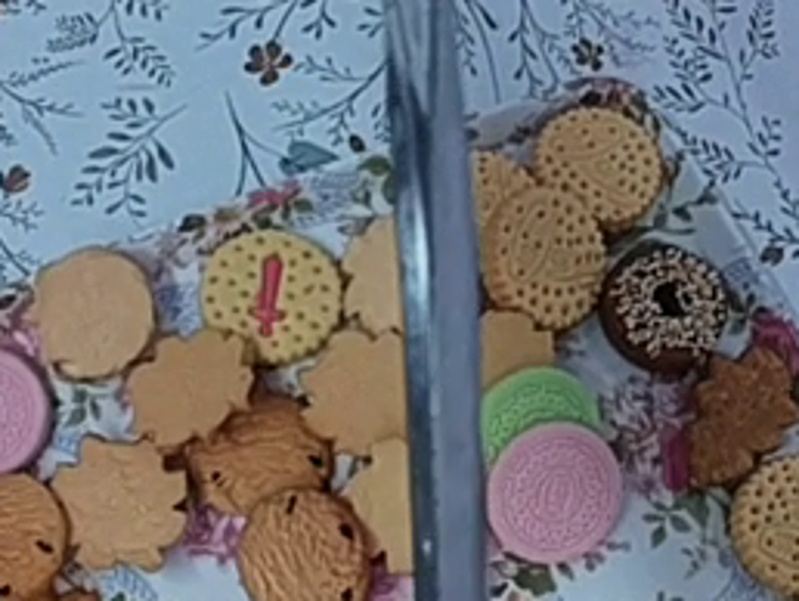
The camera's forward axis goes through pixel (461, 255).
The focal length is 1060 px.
Q: where is the cookie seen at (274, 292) relative to the camera? answer as x, y, z in cm, using x forward, y left, z up.
A: (34.0, 6.0, -1.3)
